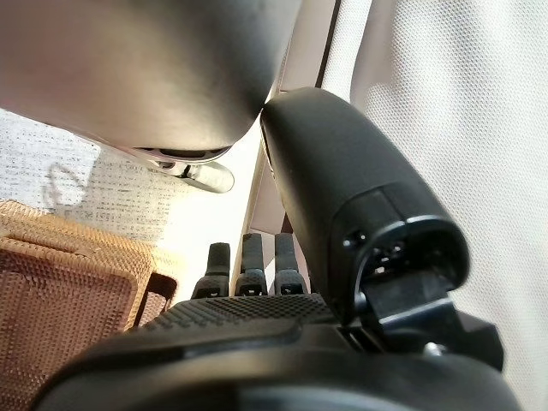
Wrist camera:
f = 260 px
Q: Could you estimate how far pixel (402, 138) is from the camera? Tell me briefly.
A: Its depth is about 27.2 cm.
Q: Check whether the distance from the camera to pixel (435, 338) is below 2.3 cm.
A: Nope.
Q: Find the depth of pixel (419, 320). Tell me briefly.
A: I'd say 5.0 cm.
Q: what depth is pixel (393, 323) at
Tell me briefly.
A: Depth: 5.0 cm.
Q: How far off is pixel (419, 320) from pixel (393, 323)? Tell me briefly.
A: The distance is about 0.5 cm.
